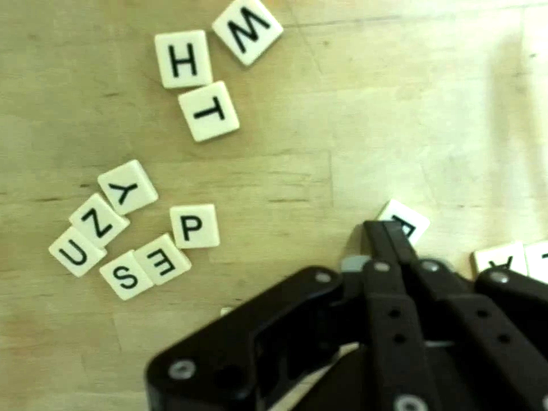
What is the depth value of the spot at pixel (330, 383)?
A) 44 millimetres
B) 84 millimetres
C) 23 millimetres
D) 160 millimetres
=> B
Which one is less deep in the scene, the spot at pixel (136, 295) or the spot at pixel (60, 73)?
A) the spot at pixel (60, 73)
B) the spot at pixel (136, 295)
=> A
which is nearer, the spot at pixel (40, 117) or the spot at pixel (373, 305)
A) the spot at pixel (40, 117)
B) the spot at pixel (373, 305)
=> B
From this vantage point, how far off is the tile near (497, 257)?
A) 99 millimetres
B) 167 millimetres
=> B
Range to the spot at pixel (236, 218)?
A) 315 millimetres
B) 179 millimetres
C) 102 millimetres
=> B
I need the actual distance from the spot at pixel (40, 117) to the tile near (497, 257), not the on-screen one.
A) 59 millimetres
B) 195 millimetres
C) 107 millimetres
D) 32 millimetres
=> B
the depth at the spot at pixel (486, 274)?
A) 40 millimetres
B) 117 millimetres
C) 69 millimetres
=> B
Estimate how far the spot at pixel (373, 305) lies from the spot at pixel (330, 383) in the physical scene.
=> 22 millimetres
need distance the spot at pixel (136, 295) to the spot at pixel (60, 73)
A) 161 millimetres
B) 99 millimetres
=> B
